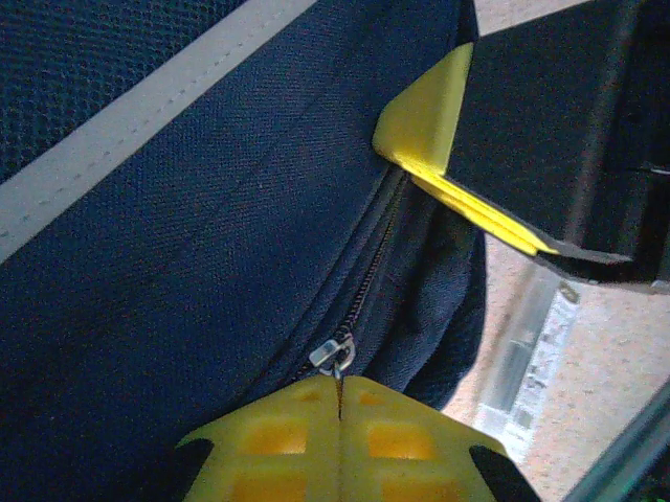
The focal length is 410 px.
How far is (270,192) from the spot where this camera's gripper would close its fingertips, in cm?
5.6

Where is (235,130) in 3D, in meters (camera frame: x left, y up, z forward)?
(0.026, 0.031, 0.106)

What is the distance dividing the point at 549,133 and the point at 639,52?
0.025m

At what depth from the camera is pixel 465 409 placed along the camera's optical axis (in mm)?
254

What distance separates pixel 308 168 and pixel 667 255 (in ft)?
0.293

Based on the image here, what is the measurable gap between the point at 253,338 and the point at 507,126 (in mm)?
80

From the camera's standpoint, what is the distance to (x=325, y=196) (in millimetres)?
123

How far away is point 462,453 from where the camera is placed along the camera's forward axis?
60mm

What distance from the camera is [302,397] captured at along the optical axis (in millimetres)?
78

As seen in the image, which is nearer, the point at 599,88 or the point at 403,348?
the point at 599,88

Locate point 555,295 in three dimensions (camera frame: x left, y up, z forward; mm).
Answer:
(-149, -30, 273)

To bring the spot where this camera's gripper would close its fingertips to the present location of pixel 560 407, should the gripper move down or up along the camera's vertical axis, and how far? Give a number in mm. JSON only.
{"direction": "down", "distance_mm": 82}

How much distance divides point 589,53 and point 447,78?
3.1cm

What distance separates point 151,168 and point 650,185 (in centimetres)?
11.1

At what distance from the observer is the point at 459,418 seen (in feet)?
0.827

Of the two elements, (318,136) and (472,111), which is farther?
(318,136)

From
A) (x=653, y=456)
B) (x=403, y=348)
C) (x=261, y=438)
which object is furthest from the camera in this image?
(x=653, y=456)

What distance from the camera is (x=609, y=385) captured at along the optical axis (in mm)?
328

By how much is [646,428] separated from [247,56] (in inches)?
17.18

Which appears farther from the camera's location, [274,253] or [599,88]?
[274,253]

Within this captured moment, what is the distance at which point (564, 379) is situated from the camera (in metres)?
0.301

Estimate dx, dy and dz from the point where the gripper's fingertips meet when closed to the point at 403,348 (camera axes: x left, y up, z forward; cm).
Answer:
(-2.4, -0.2, 5.8)

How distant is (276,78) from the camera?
0.373ft

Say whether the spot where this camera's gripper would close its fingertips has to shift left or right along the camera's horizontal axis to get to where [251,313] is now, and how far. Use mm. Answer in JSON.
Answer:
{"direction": "left", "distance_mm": 23}

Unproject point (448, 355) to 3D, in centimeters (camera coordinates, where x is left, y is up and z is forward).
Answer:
(-4.7, -4.3, 16.7)

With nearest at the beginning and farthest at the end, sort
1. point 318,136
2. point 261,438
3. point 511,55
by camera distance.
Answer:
point 261,438 < point 511,55 < point 318,136

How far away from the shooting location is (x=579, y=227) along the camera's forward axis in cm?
8.7
